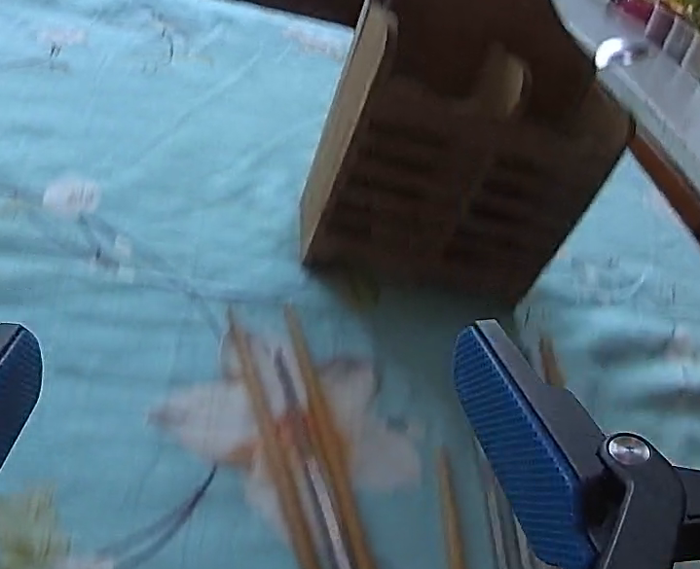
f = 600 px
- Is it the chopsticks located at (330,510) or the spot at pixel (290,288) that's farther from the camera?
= spot at pixel (290,288)
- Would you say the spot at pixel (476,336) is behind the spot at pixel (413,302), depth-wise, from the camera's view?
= Nope
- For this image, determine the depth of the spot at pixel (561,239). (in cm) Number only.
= 32.7
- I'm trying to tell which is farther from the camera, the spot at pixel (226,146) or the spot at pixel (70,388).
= spot at pixel (226,146)
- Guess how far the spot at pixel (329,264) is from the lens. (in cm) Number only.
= 32.2
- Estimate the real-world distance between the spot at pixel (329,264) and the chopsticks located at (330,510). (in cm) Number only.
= 13.7
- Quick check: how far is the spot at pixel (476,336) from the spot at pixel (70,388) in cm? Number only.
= 17.0
